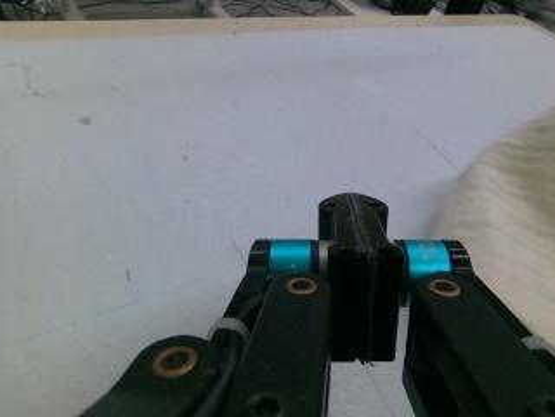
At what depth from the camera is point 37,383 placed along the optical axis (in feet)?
0.400

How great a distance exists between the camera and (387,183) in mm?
206

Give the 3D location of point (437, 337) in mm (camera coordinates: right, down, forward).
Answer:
(27, 22, 60)

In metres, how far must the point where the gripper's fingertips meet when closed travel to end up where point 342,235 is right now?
0.027

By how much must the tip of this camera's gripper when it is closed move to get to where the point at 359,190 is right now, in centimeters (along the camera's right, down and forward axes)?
(2.4, -1.7, 8.7)

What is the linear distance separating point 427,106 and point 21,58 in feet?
0.874

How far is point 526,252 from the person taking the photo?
6.98 inches

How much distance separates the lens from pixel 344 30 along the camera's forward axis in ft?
1.129

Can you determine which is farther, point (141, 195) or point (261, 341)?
point (141, 195)

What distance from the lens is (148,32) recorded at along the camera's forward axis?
287 mm

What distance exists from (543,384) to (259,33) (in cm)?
31.6

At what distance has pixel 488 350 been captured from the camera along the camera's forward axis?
54 mm

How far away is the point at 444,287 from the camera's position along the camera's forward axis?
70 millimetres

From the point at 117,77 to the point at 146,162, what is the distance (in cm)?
8.2

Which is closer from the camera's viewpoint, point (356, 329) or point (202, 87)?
point (356, 329)

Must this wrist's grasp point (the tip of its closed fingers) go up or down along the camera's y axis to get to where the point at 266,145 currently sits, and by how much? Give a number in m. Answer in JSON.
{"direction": "up", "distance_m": 0.043}

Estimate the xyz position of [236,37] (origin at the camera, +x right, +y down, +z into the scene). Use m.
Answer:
(-0.032, -0.135, 0.302)

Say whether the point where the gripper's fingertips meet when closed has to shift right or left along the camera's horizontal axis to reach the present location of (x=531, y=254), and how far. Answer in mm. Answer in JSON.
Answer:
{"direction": "right", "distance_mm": 107}

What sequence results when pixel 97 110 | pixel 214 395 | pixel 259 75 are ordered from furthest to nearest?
1. pixel 259 75
2. pixel 97 110
3. pixel 214 395

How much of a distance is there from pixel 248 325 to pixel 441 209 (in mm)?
157

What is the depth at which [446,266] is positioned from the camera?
8.0 cm

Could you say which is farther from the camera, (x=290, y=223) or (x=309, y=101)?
(x=309, y=101)

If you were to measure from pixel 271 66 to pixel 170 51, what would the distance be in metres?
0.071

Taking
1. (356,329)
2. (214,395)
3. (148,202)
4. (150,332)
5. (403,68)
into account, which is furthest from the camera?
(403,68)

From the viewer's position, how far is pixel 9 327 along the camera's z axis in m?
0.132

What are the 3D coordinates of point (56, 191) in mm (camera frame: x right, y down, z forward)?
(-96, -7, 173)

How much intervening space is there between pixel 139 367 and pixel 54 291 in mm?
105
